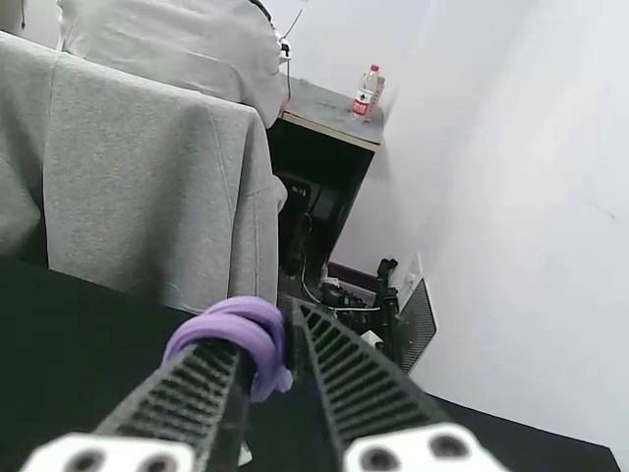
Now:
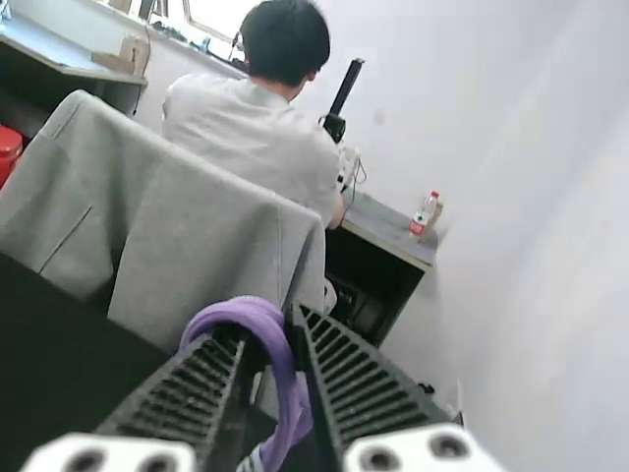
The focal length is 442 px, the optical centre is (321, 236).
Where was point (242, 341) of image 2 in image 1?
on the gripper
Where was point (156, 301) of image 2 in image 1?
[97, 235]
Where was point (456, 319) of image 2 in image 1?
[410, 193]
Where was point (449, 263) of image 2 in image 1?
[397, 138]
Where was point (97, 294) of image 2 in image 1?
[29, 240]
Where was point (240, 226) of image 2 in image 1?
[168, 137]
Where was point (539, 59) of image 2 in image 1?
out of view
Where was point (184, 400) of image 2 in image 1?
on the gripper
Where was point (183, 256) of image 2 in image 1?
[112, 181]
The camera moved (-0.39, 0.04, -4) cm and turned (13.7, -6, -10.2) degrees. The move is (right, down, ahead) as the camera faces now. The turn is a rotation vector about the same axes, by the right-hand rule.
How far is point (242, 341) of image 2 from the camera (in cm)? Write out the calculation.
Same point in image 1: it moves with the camera, so can't triangulate
Estimated depth ≈ 11.1 cm
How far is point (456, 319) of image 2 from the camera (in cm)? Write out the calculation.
Same point in image 1: (410, 193)
Lens distortion: small
With the camera's turn undone = (410, 193) rotated by (-13.7, 6, 10.2) degrees = (457, 321)
Disparity in y = 321 - 319 = 2 px, too small to triangulate
Estimated depth ≈ 186.2 cm
